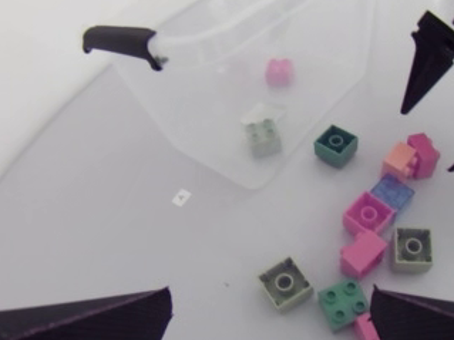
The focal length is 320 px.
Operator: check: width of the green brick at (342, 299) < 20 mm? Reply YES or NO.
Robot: NO
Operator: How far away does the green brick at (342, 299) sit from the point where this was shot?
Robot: 225 mm
